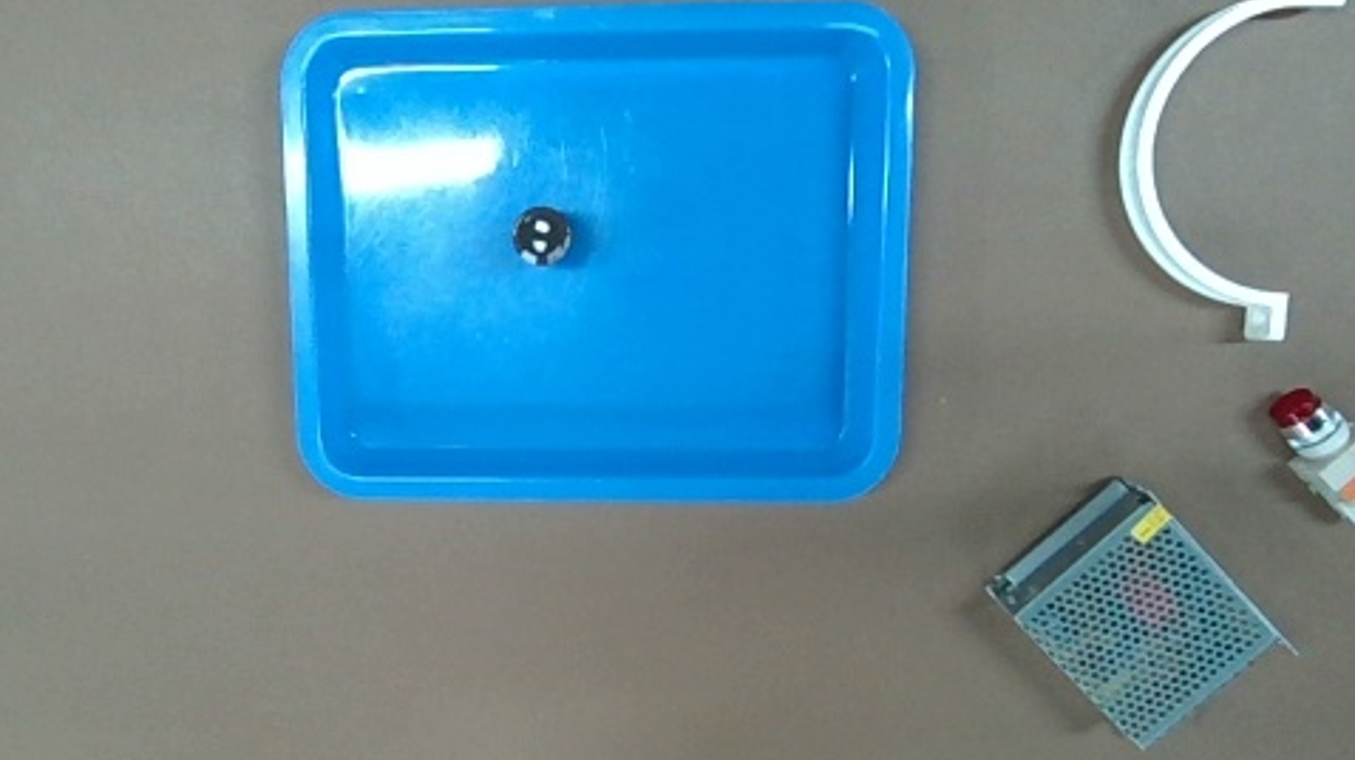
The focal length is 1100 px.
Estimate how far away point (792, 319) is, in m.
0.623
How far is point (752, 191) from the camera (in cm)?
61.1
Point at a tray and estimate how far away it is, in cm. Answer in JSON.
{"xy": [321, 242], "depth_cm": 61.5}
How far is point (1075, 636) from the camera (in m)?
0.610
